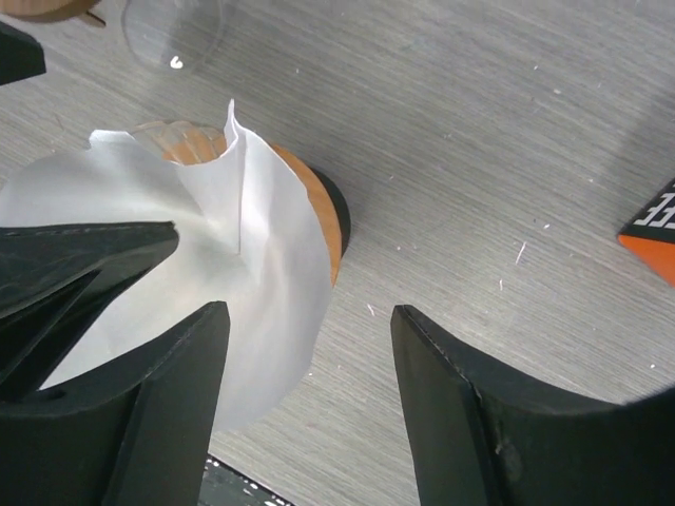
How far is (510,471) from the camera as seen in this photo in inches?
2.45

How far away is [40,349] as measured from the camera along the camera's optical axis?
0.119 meters

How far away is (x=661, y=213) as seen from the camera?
293mm

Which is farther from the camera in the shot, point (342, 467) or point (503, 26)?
point (342, 467)

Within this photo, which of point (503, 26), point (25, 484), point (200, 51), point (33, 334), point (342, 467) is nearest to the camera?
point (25, 484)

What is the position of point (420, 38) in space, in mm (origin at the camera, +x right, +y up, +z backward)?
(57, 149, -320)

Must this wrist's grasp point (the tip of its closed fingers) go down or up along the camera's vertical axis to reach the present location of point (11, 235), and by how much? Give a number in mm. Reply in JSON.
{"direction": "up", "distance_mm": 24}

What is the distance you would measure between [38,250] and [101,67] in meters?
0.311

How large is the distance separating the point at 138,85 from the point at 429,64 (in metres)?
0.217

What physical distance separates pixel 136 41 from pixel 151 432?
0.343 m

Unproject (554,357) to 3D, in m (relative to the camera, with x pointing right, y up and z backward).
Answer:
(0.157, -0.076, -0.337)

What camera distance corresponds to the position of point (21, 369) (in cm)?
11.5

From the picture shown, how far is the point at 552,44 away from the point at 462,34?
0.059 m

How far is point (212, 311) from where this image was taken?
131 mm

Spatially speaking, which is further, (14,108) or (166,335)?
(14,108)

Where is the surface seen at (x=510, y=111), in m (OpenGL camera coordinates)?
(0.119, 0.097, -0.319)

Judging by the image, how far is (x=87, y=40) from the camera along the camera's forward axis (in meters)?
0.342

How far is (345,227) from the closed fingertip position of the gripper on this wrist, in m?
0.193

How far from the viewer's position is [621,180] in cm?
31.8

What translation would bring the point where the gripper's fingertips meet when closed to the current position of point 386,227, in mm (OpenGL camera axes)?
(46, 39, -188)

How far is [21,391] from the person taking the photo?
0.117m

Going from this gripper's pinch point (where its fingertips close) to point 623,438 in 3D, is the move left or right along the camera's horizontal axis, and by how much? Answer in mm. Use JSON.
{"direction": "right", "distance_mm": 38}

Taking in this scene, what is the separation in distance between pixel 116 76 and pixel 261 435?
30.6cm

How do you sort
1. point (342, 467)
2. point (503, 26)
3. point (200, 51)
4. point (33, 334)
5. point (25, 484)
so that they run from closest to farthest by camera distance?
point (25, 484)
point (33, 334)
point (503, 26)
point (200, 51)
point (342, 467)

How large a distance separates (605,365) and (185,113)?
0.361 metres

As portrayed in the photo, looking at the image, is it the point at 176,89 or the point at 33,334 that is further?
the point at 176,89

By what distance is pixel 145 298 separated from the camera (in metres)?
0.173
